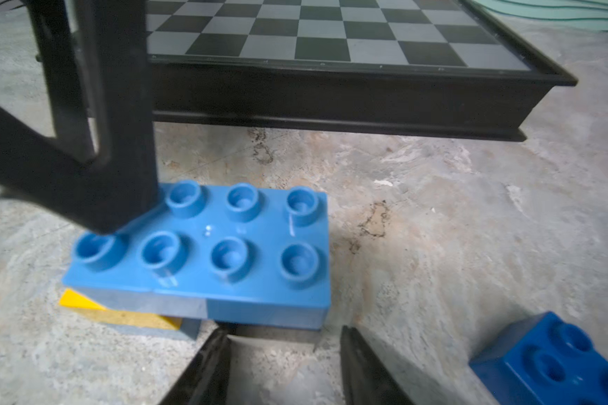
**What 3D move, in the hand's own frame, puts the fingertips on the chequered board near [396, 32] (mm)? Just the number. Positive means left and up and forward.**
(-95, +122, +176)

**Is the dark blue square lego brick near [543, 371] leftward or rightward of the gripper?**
right

